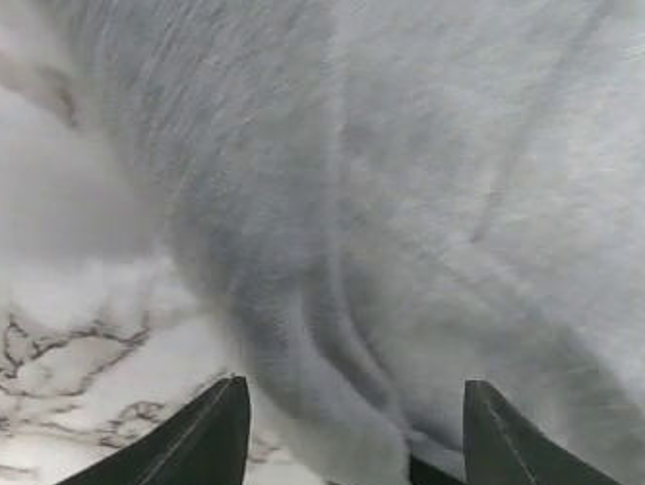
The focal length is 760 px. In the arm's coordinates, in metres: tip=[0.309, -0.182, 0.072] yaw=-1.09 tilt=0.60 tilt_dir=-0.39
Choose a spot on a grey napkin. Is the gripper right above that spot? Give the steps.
Grey napkin: pixel (529, 111)
Where the gripper would land: (291, 323)
Gap right in the picture ≈ 0.072 m
Gap up in the picture ≈ 0.038 m
Picture right, in the arm's axes = (cos(yaw), sin(yaw)) = (cos(-1.09), sin(-1.09)) = (0.462, -0.887)
Picture up, in the arm's axes = (-sin(yaw), cos(yaw)) = (0.887, 0.462)
Move = gap right × picture right + gap up × picture up = 0.072 × (0.462, -0.887) + 0.038 × (0.887, 0.462) = (0.067, -0.046) m
New position = tip + move = (0.309, -0.182) + (0.067, -0.046) = (0.376, -0.228) m
Length of the move = √(0.067² + (-0.046)²) = 0.081 m
Lined up (within 0.02 m)? 0.081 ≥ 0.02, so no
